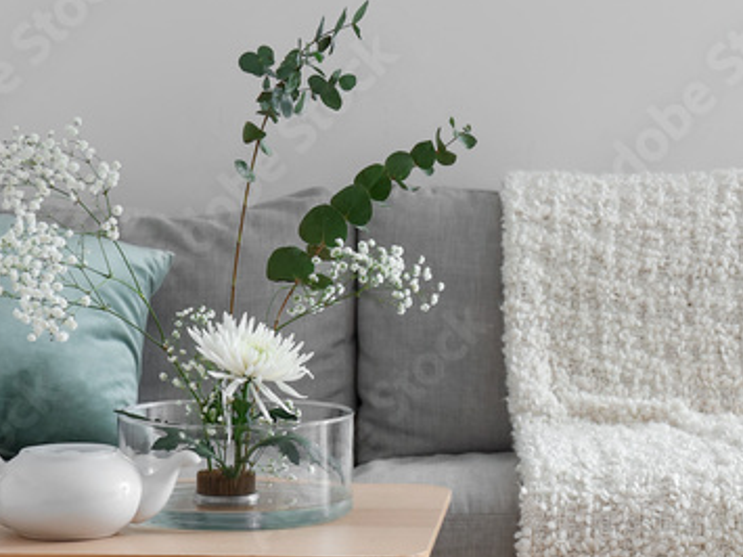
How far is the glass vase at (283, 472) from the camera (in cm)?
170.3
